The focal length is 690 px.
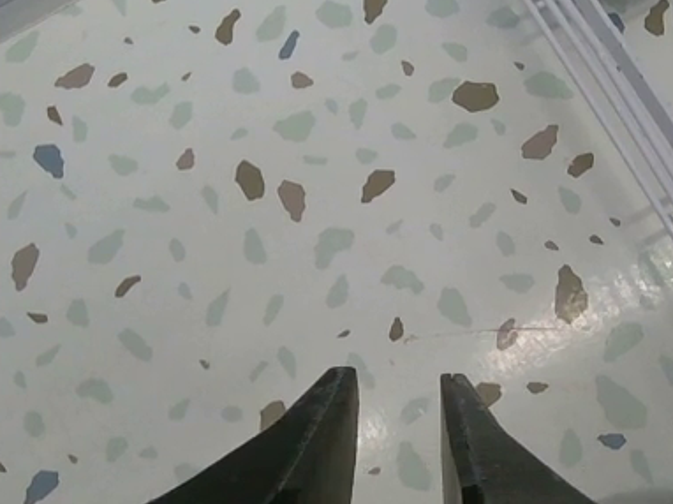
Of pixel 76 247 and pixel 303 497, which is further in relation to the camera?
pixel 76 247

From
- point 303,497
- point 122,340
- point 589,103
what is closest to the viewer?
point 303,497

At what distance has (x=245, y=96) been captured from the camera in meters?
0.344

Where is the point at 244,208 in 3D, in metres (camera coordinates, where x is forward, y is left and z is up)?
(0.331, 0.042, 0.020)

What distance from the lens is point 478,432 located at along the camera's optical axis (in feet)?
0.338

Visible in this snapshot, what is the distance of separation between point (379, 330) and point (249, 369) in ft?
0.200

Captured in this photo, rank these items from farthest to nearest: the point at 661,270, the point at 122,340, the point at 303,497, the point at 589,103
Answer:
the point at 122,340
the point at 589,103
the point at 661,270
the point at 303,497

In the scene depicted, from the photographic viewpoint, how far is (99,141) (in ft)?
1.168

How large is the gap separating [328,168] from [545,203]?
101mm

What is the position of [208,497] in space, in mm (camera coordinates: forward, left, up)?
(83, 15, -29)

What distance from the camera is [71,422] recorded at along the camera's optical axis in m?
0.327

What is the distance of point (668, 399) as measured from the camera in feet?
0.882

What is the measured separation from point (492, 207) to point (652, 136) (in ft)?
0.258

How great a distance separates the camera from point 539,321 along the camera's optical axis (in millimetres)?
288

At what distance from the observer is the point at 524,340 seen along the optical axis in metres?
0.288

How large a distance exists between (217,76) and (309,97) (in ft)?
0.158

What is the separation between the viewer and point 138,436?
1.046 feet

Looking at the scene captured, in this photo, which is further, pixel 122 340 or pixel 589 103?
pixel 122 340

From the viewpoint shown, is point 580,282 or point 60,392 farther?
point 60,392

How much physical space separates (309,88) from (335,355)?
12.8 cm

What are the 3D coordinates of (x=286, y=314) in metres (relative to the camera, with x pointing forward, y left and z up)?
(0.315, 0.022, -0.028)

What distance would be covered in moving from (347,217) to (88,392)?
14.2cm

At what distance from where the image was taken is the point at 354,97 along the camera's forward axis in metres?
0.331
